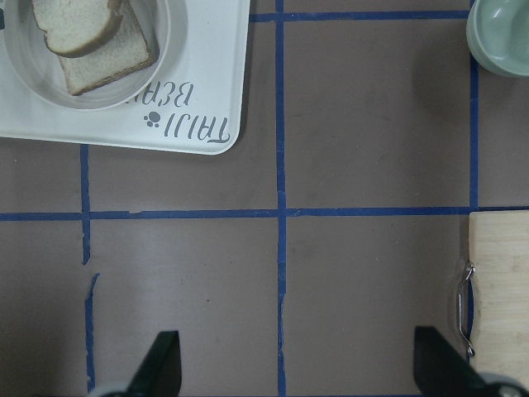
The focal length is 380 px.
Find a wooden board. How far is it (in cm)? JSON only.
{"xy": [498, 241], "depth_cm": 46.0}
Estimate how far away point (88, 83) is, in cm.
45.3
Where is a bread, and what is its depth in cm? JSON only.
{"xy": [78, 26], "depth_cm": 42.4}
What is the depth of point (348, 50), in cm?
46.7
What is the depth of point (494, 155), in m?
0.470
